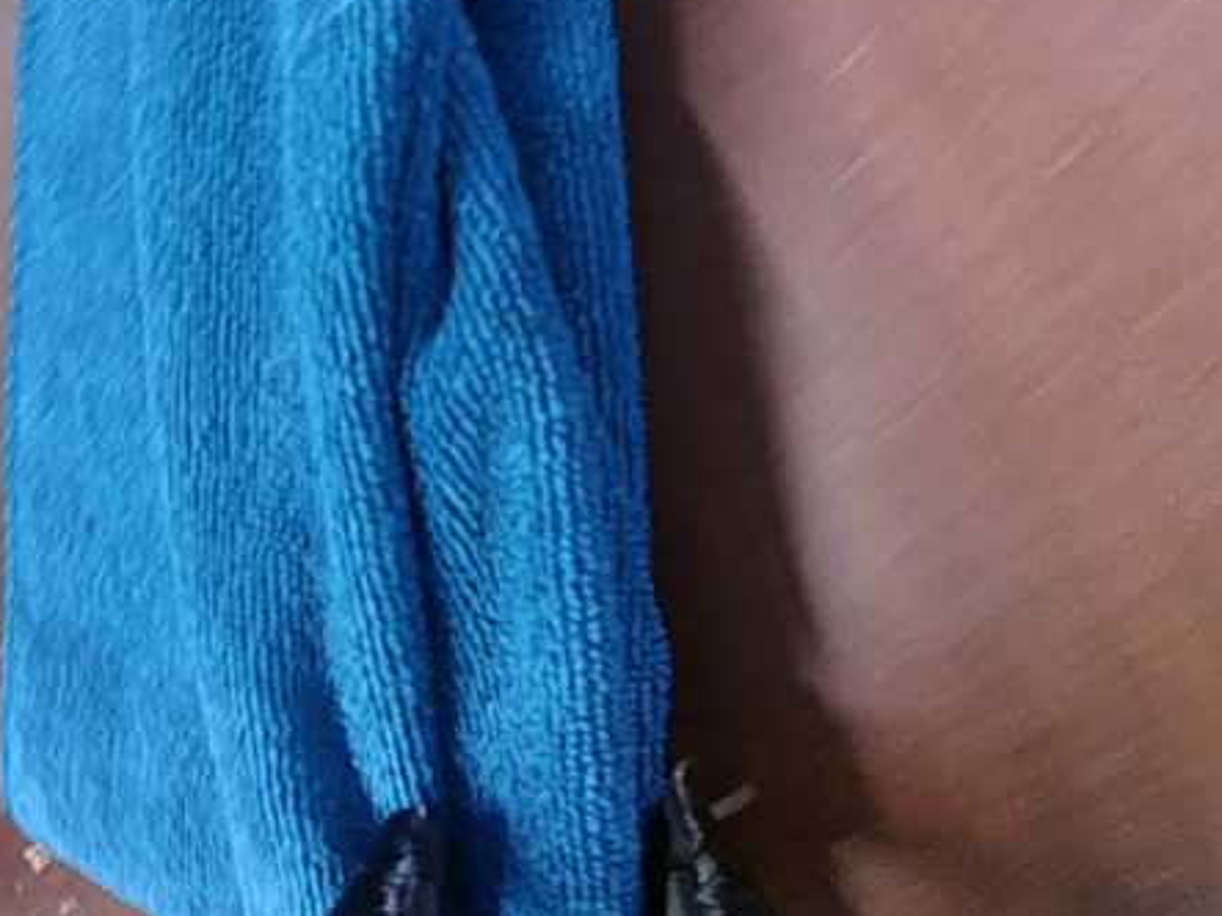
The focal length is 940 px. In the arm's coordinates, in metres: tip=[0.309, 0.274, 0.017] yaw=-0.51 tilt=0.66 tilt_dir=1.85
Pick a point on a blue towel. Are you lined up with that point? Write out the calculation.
Blue towel: pixel (329, 555)
Where the gripper would land if lowered straight down: (550, 851)
Offset right in the image ~ -0.019 m
Offset up in the image ~ 0.034 m
Image right, in the arm's axes = (cos(yaw), sin(yaw)) = (cos(-0.51), sin(-0.51)) = (0.873, -0.488)
Image up, in the arm's axes = (-sin(yaw), cos(yaw)) = (0.488, 0.873)
Move = offset right * image right + offset up * image up = -0.019 * (0.873, -0.488) + 0.034 * (0.488, 0.873) = (0.000, 0.039) m
Target = tip + move = (0.309, 0.274) + (0.000, 0.039) = (0.309, 0.313) m
Length of the move = sqrt(0.000**2 + 0.039**2) = 0.039 m
Lined up (within 0.02 m)? 0.039 >= 0.02, so no
